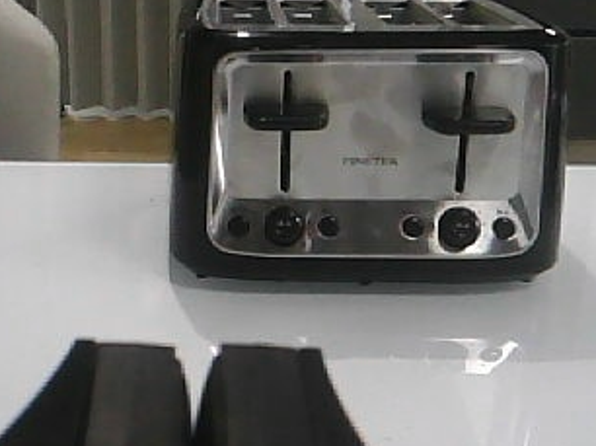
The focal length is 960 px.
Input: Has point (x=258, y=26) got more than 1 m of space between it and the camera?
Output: no
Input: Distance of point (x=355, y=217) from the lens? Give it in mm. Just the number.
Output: 641
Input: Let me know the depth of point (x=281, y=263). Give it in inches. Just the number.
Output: 25.1
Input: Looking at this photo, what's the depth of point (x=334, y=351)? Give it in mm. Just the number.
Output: 576
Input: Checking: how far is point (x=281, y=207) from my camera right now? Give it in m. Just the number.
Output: 0.637
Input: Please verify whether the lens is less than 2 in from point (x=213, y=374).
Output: no
